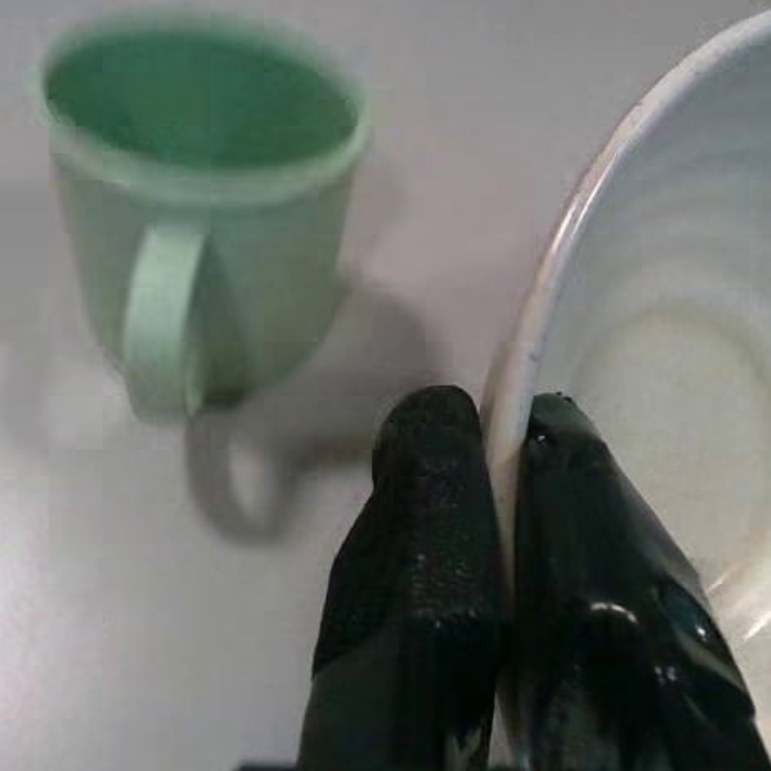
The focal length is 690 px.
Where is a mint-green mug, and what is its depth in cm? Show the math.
Pixel: (207, 266)
Edges: (71, 235), (352, 168)
Size in the image = sqrt((352 - 71)^2 + (235 - 168)^2) = 289 px
Actual size: about 8.3 cm
Distance from the camera = focal length * actual size / size in the image = 690 * 8.3 / 289 = 19.8 cm
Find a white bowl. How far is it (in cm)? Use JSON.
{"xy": [746, 300], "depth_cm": 14.6}
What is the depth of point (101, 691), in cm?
16.5
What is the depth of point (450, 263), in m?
0.288
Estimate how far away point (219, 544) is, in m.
0.193
